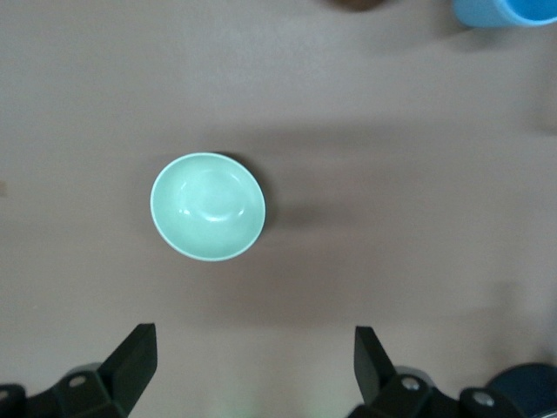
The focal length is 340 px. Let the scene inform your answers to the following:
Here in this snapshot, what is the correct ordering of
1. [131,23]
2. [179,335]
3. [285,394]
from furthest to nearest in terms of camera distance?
[285,394] > [179,335] > [131,23]

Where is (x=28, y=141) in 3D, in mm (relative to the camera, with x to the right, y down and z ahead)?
(-320, -87, 422)

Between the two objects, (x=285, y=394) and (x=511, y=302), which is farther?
(x=285, y=394)

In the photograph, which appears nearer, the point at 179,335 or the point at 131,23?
the point at 131,23

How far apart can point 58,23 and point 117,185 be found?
0.192m

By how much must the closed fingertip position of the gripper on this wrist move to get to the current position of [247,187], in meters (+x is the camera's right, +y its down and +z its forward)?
(-0.031, -0.088, 0.258)

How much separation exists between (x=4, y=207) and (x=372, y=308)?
53.5cm

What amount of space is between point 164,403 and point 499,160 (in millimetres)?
642

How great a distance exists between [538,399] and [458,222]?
0.979 feet

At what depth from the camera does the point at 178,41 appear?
1.237ft

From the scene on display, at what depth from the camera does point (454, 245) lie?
1.505ft

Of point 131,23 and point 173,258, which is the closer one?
point 131,23

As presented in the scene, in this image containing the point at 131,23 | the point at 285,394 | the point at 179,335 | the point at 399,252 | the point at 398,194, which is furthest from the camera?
the point at 285,394

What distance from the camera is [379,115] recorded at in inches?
15.76

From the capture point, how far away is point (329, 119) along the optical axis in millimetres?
404

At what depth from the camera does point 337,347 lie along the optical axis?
526 mm

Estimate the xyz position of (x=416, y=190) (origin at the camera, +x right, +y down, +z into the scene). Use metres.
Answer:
(0.175, -0.026, 0.432)

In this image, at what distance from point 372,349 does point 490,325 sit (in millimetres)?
490

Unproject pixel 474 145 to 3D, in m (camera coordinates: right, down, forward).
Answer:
(0.238, -0.079, 0.410)

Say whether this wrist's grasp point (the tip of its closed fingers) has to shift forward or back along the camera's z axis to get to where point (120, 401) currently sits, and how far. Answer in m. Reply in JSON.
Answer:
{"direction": "back", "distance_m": 0.048}

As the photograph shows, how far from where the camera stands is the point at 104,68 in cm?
38.9

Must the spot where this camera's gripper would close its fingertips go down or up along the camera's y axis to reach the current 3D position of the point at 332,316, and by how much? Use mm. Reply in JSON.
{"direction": "down", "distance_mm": 100}

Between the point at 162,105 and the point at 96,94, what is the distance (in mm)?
80

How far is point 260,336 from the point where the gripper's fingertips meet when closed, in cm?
38.5

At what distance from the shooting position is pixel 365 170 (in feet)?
1.394

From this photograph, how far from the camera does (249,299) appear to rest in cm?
49.9

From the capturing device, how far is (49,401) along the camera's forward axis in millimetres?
98
